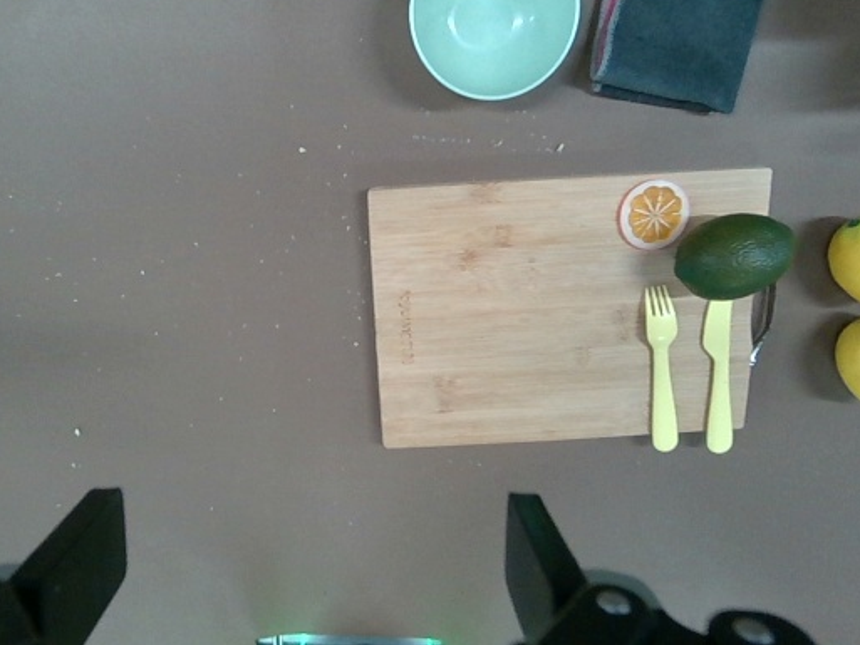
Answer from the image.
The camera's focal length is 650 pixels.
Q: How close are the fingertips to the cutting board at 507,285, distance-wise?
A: About 16.1 in.
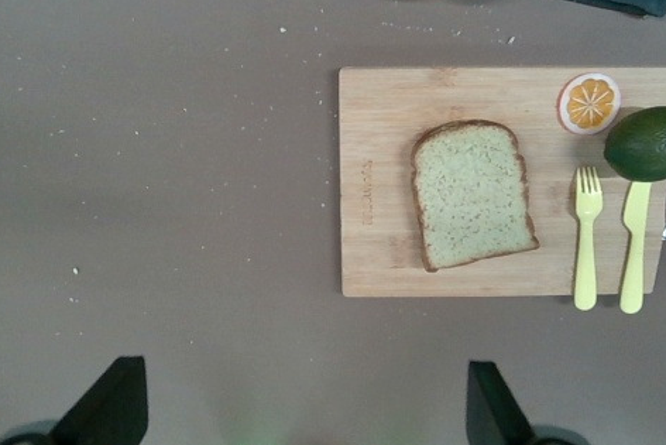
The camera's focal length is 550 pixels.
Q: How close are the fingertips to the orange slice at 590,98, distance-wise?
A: About 17.1 in.
